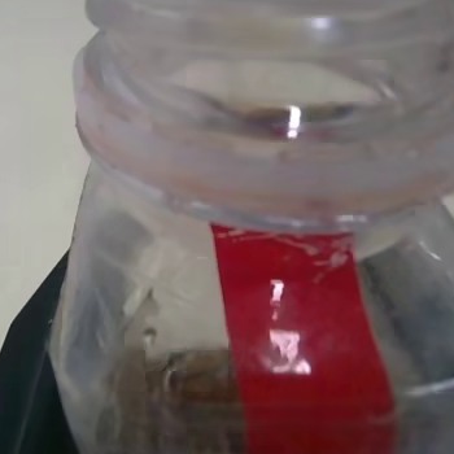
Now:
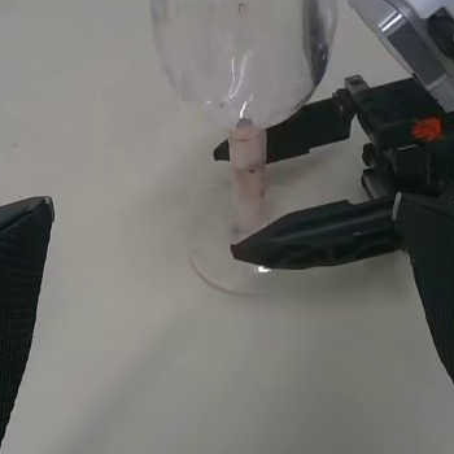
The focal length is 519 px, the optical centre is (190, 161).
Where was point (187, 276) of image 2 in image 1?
out of view
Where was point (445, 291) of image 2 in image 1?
on the gripper
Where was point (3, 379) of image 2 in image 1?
on the gripper
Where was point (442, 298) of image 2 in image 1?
on the gripper
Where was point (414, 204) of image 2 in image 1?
on the gripper
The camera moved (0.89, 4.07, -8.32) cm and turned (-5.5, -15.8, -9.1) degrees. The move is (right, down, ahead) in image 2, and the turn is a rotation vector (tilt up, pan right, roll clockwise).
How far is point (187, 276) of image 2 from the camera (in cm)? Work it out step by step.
Same point in image 1: out of view, so can't triangulate
Depth ~ 27.4 cm
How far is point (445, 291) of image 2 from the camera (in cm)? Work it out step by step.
Same point in image 1: it moves with the camera, so can't triangulate
Depth ~ 8.5 cm
